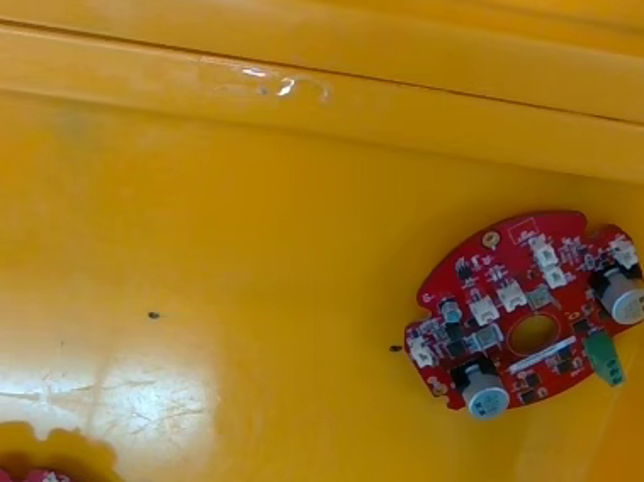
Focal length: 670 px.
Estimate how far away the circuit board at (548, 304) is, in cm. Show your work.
Real size: about 8.7 cm
Endpoints: (406, 341), (642, 280)
Size in the image = sqrt((642 - 406)^2 + (341 - 280)^2) = 244 px
Distance from the camera = focal length * real size / size in the image = 670 * 8.7 / 244 = 23.9 cm
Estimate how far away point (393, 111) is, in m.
0.162
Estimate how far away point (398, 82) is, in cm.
15.9
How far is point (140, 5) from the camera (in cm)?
14.9
